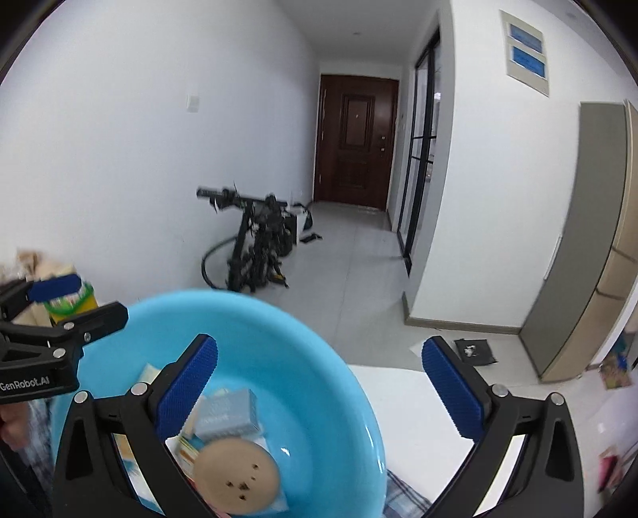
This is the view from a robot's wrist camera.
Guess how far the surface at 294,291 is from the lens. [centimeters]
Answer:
181.1 cm.
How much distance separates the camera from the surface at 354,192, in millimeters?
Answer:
3845 mm.
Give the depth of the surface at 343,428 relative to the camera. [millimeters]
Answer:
152 mm.
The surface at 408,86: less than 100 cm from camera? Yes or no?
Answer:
No.
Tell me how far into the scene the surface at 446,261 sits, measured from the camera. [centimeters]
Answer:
129.0 cm.
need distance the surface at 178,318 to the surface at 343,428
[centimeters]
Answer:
19.6 cm.
